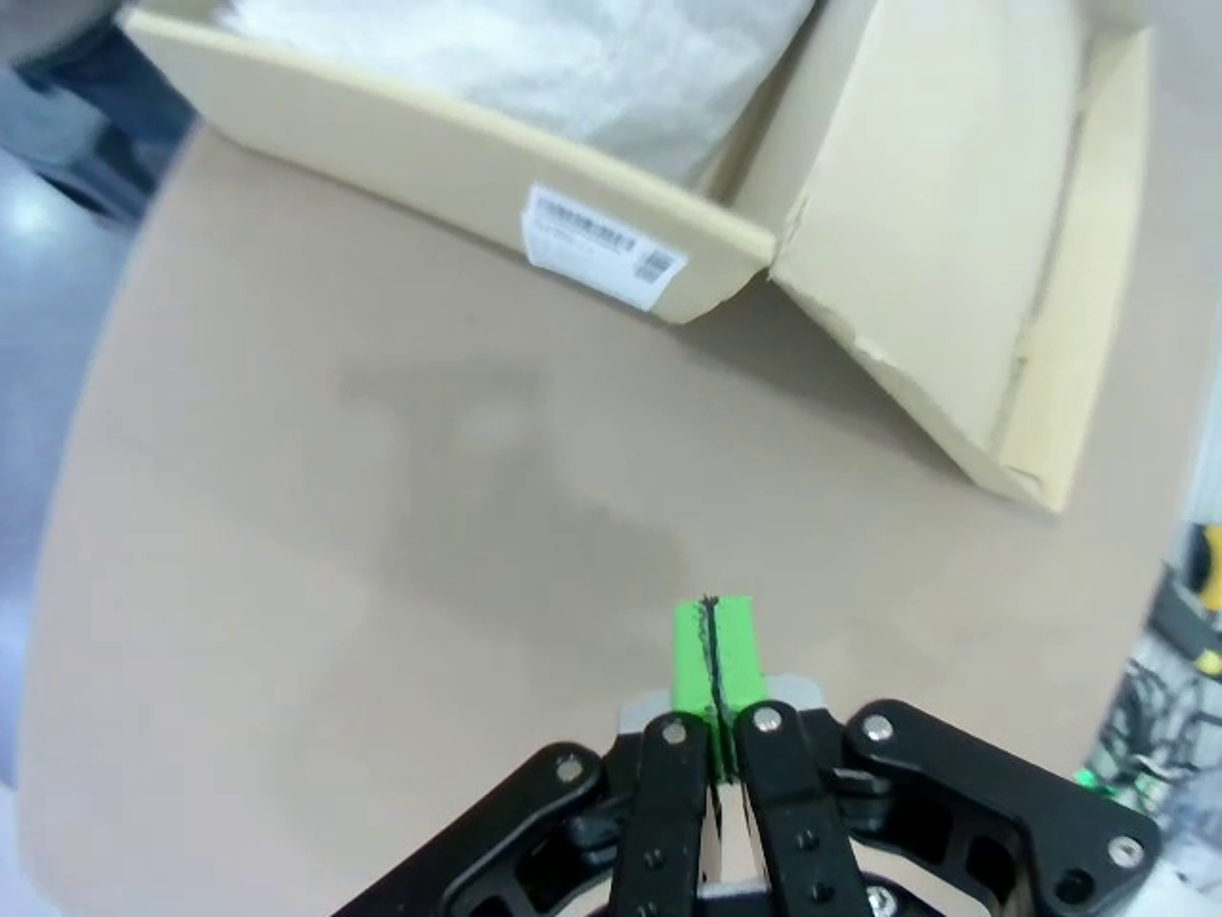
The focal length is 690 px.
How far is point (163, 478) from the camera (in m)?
0.259
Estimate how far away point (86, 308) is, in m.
1.036
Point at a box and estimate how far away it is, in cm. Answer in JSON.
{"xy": [930, 172], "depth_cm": 21.0}
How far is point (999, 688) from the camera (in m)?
0.333
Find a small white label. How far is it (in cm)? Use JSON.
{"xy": [579, 243], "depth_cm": 20.9}
